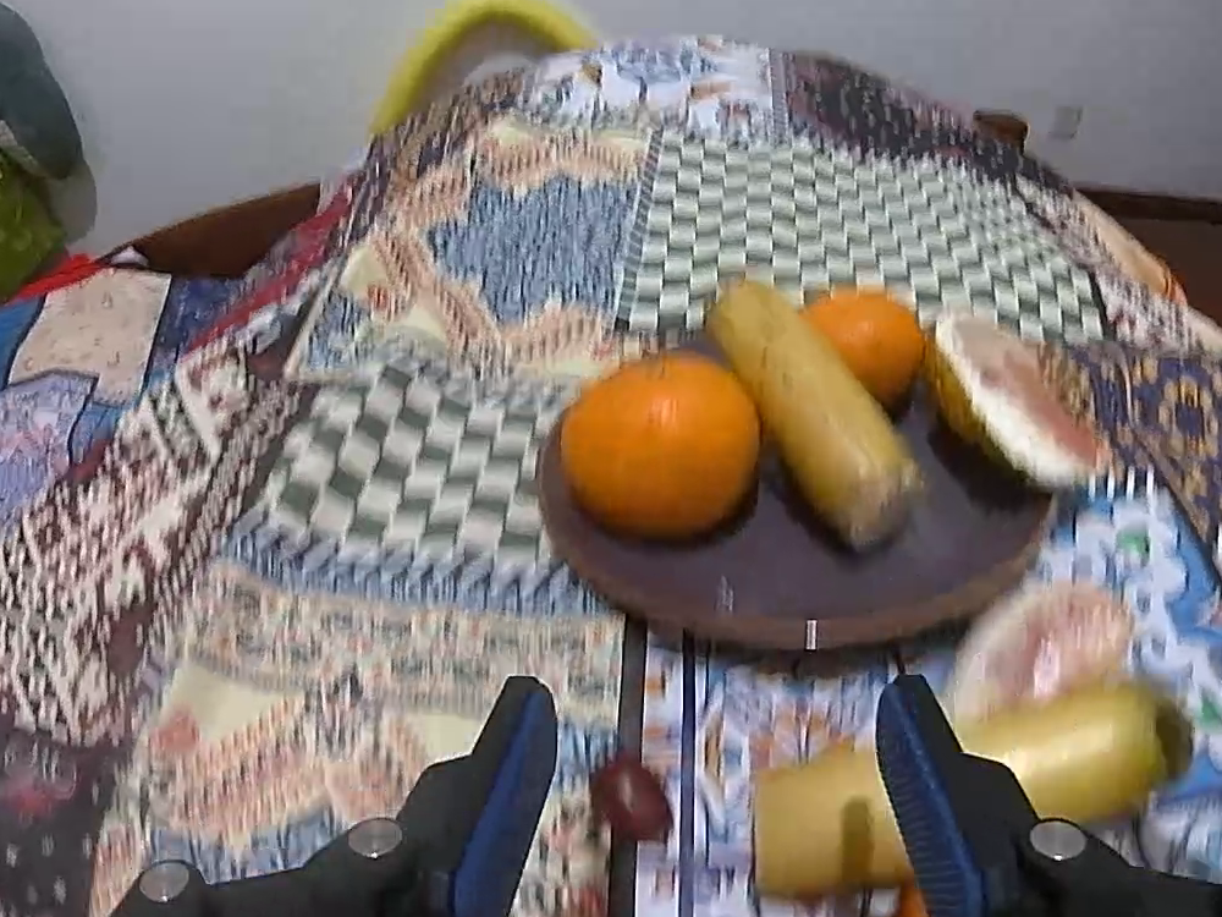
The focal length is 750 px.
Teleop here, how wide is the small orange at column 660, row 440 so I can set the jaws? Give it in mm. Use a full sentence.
The span of the small orange at column 660, row 440 from edge to edge is 65 millimeters.
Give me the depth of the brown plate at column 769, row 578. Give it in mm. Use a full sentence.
The range from the camera to the brown plate at column 769, row 578 is 241 millimeters.
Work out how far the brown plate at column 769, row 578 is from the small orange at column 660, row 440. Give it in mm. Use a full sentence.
The brown plate at column 769, row 578 and the small orange at column 660, row 440 are 56 millimeters apart.
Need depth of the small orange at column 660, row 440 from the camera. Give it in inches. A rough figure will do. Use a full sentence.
Relative to the camera, the small orange at column 660, row 440 sits at a depth of 9 inches.
